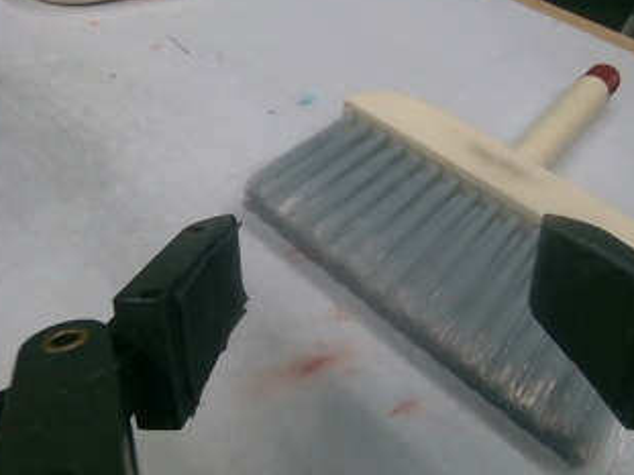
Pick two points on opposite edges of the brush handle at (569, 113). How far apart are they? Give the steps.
True size ≈ 2.1 cm
Opposite edges: (557, 102), (584, 127)
Size in pixels = √((584 - 557)² + (127 - 102)²) = 37 px
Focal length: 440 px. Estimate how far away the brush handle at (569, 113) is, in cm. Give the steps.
Depth = focal length · true size / size in pixels = 440 · 2.1 / 37 = 25.0 cm
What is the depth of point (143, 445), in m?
0.12
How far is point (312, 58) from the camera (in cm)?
27.3
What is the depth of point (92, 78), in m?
0.22
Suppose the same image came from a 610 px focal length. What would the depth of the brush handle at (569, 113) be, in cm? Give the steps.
Depth = focal length · true size / size in pixels = 610 · 2.1 / 37 = 34.6 cm
